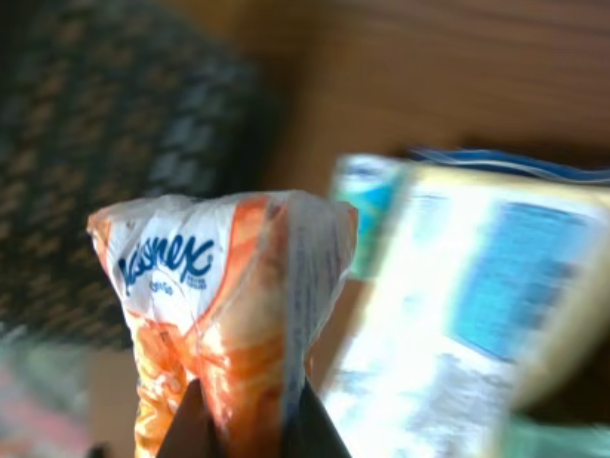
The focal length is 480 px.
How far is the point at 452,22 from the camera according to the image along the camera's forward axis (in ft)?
1.101

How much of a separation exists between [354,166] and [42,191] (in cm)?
27.0

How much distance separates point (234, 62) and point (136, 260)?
400 mm

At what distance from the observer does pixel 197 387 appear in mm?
82

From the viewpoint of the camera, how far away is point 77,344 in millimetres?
468

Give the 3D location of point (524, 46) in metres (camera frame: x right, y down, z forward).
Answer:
(0.118, -0.099, 0.283)

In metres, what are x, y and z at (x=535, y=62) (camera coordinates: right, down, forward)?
(0.120, -0.087, 0.274)

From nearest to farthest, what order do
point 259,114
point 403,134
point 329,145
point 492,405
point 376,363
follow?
point 492,405 → point 376,363 → point 403,134 → point 329,145 → point 259,114

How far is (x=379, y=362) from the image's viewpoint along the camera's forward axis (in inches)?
9.68

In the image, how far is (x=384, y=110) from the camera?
36.6 cm

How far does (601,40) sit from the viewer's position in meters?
0.248

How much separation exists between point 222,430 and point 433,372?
0.508 ft

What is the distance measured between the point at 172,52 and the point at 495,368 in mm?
354

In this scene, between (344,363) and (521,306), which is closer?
(521,306)

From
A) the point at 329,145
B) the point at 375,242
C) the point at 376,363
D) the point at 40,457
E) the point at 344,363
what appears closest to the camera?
the point at 376,363

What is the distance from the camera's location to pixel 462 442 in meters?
0.185

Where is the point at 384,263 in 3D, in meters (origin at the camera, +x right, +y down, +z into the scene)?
(0.044, 0.020, 0.283)

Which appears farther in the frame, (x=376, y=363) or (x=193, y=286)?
(x=376, y=363)

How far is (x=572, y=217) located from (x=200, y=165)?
1.109 ft

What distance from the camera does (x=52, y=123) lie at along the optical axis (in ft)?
1.234

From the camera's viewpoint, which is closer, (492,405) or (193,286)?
(193,286)

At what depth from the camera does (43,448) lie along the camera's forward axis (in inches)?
38.01

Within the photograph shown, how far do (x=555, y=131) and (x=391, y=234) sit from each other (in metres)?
0.094
